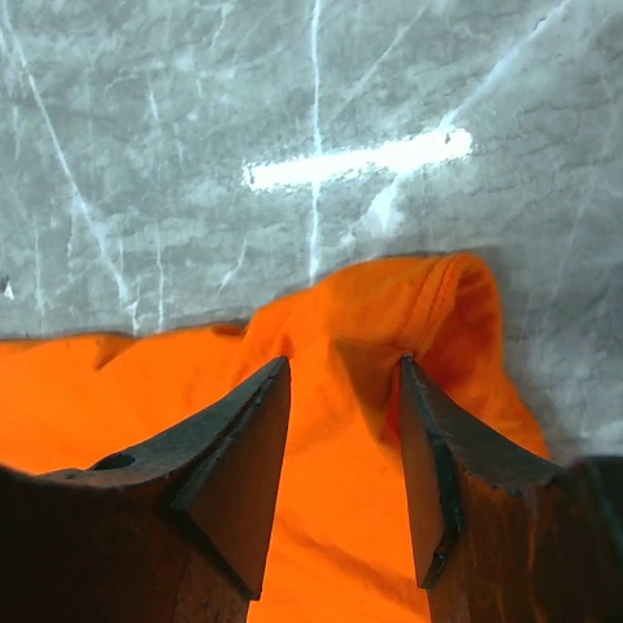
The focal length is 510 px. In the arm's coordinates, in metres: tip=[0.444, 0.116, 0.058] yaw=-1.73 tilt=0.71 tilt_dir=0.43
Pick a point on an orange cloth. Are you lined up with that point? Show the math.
Orange cloth: at (48, 405)
Spot straight below the gripper: (371, 349)
Error right in the picture: about -0.201 m
Error up in the picture: about -0.072 m
Picture right, in the arm's axes = (cos(yaw), sin(yaw)) = (cos(-1.73), sin(-1.73)) = (-0.159, -0.987)
Picture up, in the arm's axes = (-sin(yaw), cos(yaw)) = (0.987, -0.159)
Move = error right * picture right + error up * picture up = -0.201 * (-0.159, -0.987) + (-0.072) * (0.987, -0.159) = (-0.039, 0.210) m
New position = tip + move = (0.444, 0.116) + (-0.039, 0.210) = (0.405, 0.326) m
Length of the move = sqrt((-0.039)^2 + 0.210^2) = 0.214 m
Lined up (within 0.02 m)? 0.214 >= 0.02, so no
